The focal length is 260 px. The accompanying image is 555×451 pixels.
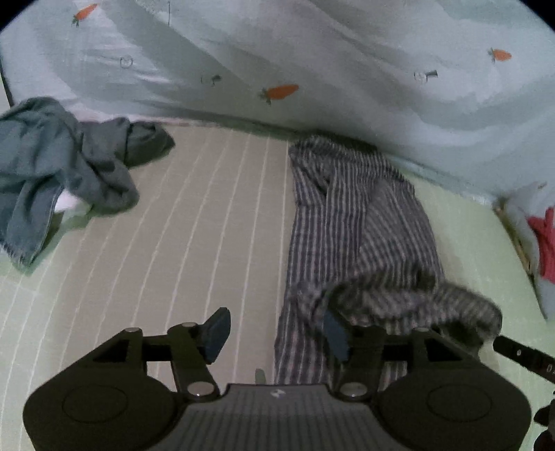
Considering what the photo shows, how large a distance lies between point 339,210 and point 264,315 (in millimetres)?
173

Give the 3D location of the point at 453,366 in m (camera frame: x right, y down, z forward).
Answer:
(0.053, 0.036, 0.061)

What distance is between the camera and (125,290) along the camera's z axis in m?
0.246

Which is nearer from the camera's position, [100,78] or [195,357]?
[195,357]

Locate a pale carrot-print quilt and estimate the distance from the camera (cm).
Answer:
[312, 62], 34.2 cm

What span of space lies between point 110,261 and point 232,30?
38.9cm

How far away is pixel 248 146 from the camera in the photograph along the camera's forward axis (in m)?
0.448

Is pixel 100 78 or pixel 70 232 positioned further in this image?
pixel 100 78

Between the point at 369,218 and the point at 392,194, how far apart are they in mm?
98

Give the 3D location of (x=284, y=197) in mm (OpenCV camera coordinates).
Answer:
(6, -77, 380)

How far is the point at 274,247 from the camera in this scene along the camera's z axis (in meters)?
0.321

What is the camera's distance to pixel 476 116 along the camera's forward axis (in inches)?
14.17

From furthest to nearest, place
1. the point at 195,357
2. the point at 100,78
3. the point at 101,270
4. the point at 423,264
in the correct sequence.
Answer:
the point at 100,78 → the point at 423,264 → the point at 101,270 → the point at 195,357

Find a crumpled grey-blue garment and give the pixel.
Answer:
(59, 173)

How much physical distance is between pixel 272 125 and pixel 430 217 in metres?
0.357

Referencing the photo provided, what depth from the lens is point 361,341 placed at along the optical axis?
86 mm

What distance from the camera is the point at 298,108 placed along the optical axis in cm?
41.9

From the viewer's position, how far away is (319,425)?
4.6cm

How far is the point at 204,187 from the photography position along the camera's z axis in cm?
36.2

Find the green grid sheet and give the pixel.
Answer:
[156, 226]
